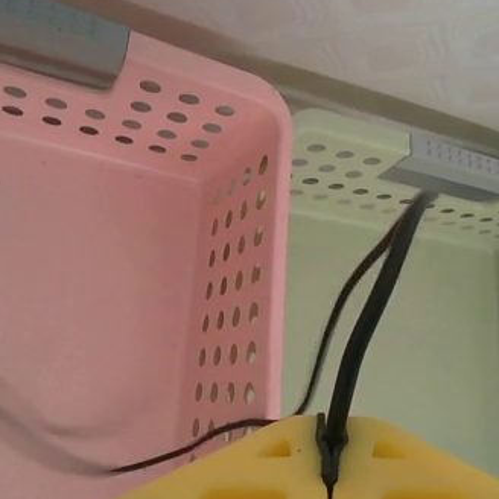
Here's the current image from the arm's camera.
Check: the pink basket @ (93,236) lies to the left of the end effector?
Yes

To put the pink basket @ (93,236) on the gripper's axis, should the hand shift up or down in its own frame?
Down

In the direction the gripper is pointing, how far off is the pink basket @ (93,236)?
Approx. 16.5 cm

